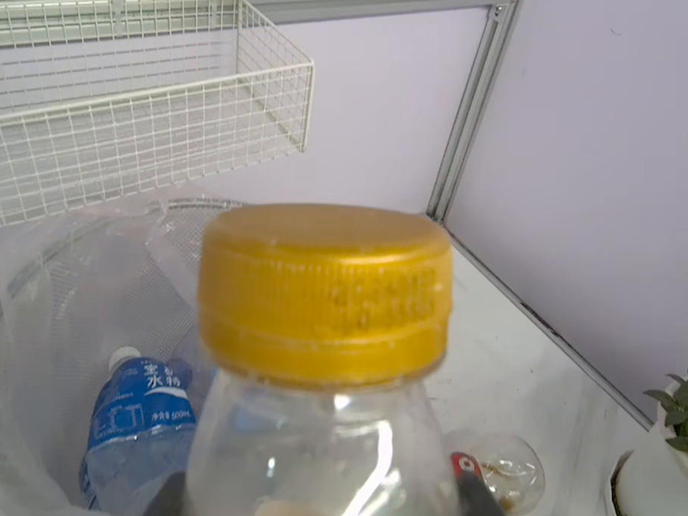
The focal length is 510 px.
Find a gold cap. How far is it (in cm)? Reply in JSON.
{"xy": [321, 281], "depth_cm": 6.9}
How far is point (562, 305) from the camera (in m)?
0.816
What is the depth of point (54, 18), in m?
0.428
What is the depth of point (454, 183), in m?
0.936
